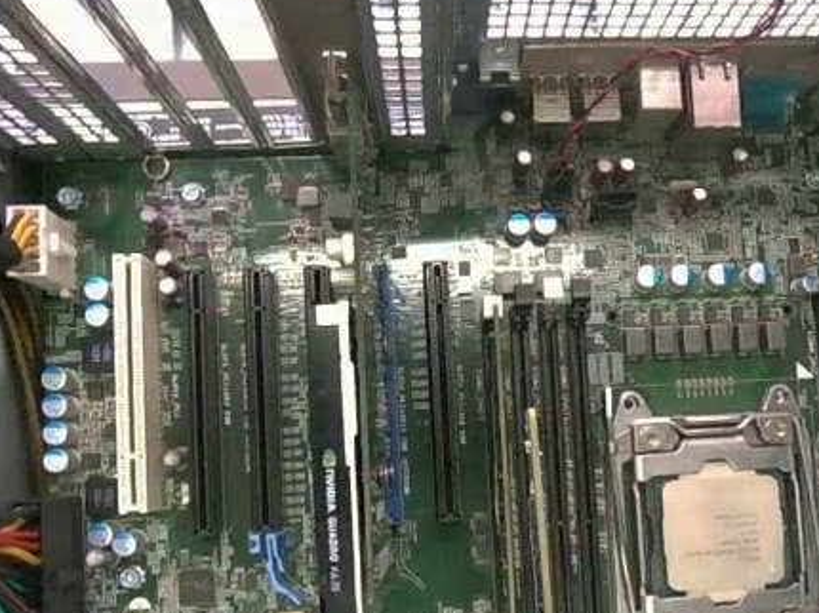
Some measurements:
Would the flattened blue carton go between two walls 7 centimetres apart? not in this picture
